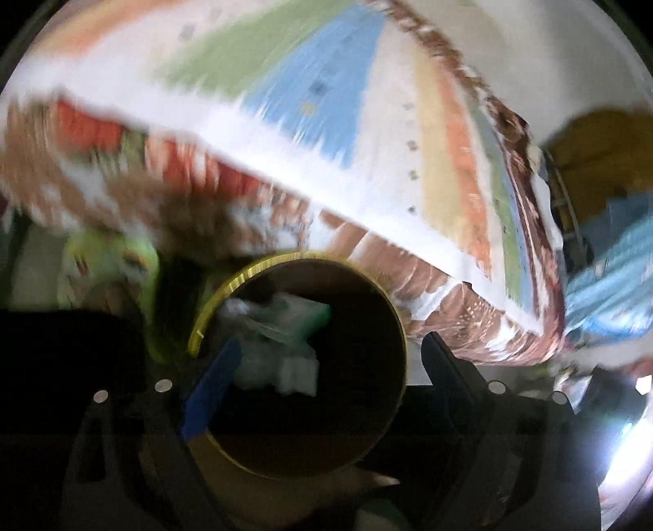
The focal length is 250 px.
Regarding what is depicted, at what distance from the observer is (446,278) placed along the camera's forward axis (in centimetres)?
30.0

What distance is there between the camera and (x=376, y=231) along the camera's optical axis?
0.789ft

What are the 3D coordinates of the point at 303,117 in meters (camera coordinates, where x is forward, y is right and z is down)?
(0.211, -0.027, -0.149)

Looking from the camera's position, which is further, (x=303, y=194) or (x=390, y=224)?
(x=390, y=224)

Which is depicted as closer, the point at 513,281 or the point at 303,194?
the point at 303,194

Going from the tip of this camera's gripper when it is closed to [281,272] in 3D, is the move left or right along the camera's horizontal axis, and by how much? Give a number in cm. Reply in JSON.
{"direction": "left", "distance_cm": 5.0}

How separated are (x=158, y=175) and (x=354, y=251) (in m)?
0.202

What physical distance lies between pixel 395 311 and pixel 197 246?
0.815 feet

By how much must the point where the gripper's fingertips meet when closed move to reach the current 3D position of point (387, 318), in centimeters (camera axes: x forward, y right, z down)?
(16.4, 7.0, 2.4)

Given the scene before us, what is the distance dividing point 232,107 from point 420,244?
0.774 ft

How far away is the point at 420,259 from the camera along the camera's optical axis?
27.0cm

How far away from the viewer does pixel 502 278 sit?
40.3cm

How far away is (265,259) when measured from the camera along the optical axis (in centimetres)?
22.1

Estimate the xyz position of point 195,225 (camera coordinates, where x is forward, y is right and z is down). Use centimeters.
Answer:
(22.3, -13.5, -4.5)

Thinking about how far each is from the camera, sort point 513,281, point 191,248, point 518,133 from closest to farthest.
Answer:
point 191,248
point 513,281
point 518,133

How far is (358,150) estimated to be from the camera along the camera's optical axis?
23.9cm

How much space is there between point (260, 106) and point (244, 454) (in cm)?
33.0

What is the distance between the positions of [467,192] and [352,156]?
0.276 metres

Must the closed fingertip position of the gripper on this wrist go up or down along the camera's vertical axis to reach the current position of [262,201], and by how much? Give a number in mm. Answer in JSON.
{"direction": "up", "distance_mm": 92}

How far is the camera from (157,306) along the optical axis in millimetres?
384

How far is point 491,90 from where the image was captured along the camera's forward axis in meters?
0.810

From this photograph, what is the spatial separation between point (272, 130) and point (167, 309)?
0.408m

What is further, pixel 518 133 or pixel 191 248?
pixel 518 133

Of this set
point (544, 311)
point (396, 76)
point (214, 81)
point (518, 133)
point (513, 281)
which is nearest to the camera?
point (214, 81)

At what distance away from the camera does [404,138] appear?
301 millimetres

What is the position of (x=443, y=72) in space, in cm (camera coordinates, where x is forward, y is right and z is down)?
(62.0, 40.5, -70.7)

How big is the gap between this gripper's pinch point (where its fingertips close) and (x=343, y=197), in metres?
0.136
